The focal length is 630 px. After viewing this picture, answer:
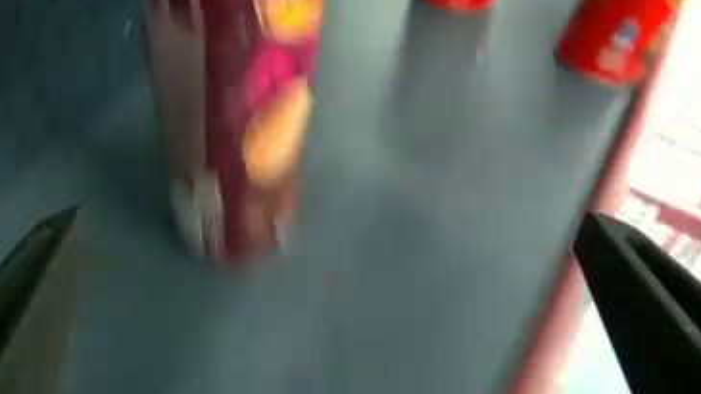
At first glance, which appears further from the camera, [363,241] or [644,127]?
[644,127]

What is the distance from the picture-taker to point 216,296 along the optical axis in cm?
31.1

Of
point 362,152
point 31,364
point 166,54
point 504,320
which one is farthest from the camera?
point 362,152

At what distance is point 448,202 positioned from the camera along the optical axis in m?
0.37

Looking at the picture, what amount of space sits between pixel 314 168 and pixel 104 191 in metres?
0.12

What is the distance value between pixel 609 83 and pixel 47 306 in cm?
44.6

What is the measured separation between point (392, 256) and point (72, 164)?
194 mm

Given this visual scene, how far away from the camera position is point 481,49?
48.0 cm

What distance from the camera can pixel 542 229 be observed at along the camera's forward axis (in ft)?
1.19

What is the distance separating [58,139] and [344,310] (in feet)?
0.66

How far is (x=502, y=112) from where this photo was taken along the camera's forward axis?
43.1 cm

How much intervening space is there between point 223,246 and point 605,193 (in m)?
0.23

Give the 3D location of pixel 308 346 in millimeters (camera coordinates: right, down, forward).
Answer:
(-21, 73, 298)

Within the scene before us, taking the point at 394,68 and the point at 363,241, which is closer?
the point at 363,241

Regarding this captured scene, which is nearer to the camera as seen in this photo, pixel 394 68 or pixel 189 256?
pixel 189 256

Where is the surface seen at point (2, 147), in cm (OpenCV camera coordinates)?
(-19.0, -2.8, 32.9)

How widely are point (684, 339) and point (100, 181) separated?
321mm

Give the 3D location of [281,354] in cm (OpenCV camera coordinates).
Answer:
(-3.3, 7.6, 29.4)

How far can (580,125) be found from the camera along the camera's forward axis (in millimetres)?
430

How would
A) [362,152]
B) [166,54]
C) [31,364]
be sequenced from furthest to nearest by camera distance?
1. [362,152]
2. [166,54]
3. [31,364]

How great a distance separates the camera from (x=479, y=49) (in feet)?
1.57

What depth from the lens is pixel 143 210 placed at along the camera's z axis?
1.124 feet

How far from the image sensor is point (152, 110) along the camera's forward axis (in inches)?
15.71
